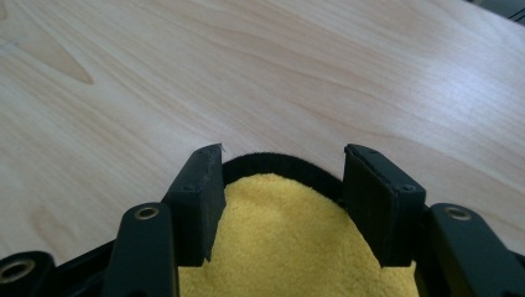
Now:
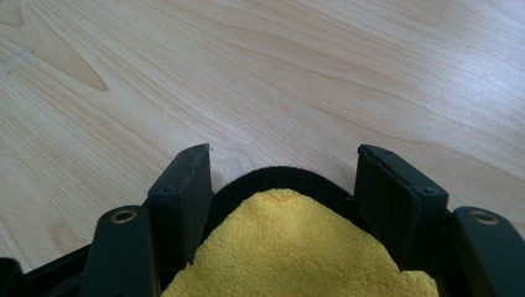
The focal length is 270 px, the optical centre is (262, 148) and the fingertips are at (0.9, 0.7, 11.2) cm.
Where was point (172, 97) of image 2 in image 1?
[157, 91]
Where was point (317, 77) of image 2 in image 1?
[296, 75]
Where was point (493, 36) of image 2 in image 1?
[453, 44]
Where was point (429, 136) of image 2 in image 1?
[397, 131]
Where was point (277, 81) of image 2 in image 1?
[259, 78]
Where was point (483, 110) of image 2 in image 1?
[445, 109]
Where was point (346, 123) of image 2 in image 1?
[322, 117]
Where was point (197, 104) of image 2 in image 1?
[181, 98]
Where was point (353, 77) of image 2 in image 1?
[329, 76]
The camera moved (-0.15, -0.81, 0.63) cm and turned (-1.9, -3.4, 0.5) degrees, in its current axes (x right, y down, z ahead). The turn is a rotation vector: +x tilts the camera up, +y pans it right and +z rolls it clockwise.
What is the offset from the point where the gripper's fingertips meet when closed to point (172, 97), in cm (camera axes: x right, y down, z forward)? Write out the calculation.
Match in image 1: (157, 91)
Lens distortion: small
Corrected for the turn = (157, 91) rotated by (1.9, 3.4, -0.5) degrees = (174, 84)
Shift in y = 84 - 97 = -13 px
Pixels from centre = 84 - 148 = -64 px
Depth = (focal length × move down - pixels from centre × move ahead) / shift = (270 × (-0.81) - (-64) × 0.63) / (-13) = (-218.7 - (-40.32)) / (-13) = -178.38 / (-13) = 13.7 cm
Right of the camera = (x - centre x) × depth / focal length = (172 - 262) × 13.7 / 270 = -4.6 cm
Down from the camera = (y - centre y) × depth / focal length = (97 - 148) × 13.7 / 270 = -2.6 cm
From the fingertips = (right, down, depth) - fingertips = (-4.6, -2.6, 13.7) - (0.9, 0.7, 11.2) = (-5.5, -3.3, 2.5) cm
Would closing now pinch that exact spot? no
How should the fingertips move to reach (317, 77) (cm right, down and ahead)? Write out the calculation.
Match in image 1: (296, 75)
Lens distortion: small
Corrected for the turn = (296, 75) rotated by (1.9, 3.4, -0.5) degrees = (312, 64)
Shift in y = 64 - 77 = -13 px
Pixels from centre = 64 - 148 = -84 px
Depth = (focal length × move down - pixels from centre × move ahead) / shift = (270 × (-0.81) - (-84) × 0.63) / (-13) = (-218.7 - (-52.92)) / (-13) = -165.78 / (-13) = 12.8 cm
Right of the camera = (x - centre x) × depth / focal length = (317 - 262) × 12.8 / 270 = 2.6 cm
Down from the camera = (y - centre y) × depth / focal length = (77 - 148) × 12.8 / 270 = -3.4 cm
From the fingertips = (right, down, depth) - fingertips = (2.6, -3.4, 12.8) - (0.9, 0.7, 11.2) = (1.7, -4.1, 1.6) cm
Would closing now pinch that exact spot? no
